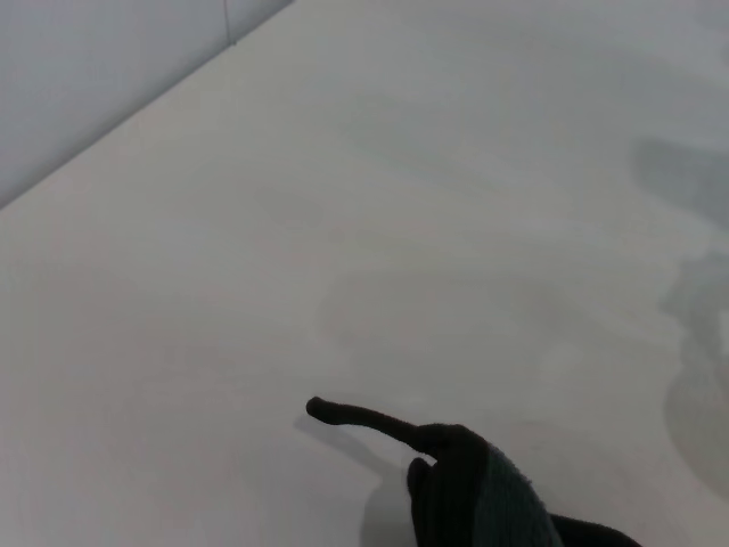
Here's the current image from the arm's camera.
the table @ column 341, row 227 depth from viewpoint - 324 mm
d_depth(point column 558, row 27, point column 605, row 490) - 217 mm
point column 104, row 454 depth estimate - 241 mm
